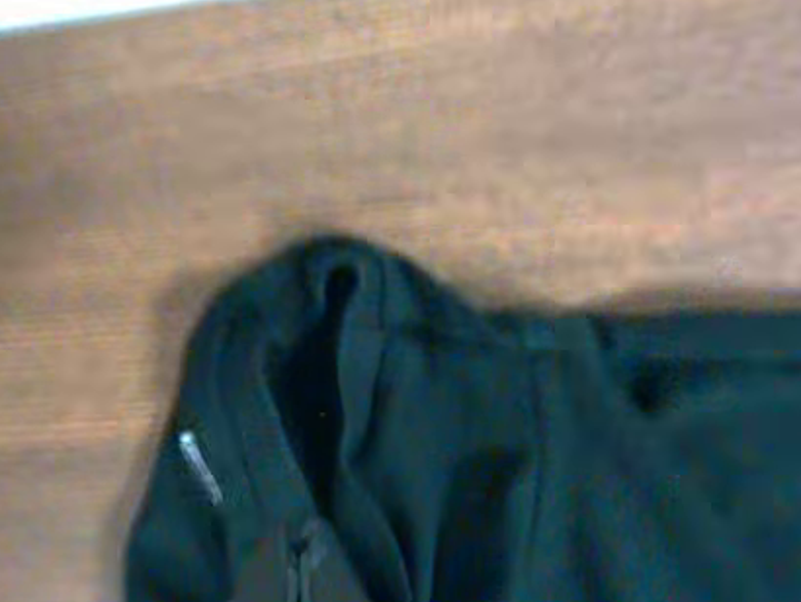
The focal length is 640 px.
Query: Does reaching the black cloth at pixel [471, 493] mean moving the hand left or right?
Result: Right.
Query: What forward advance puts the fingertips level with the black cloth?
Result: 3.1 inches.
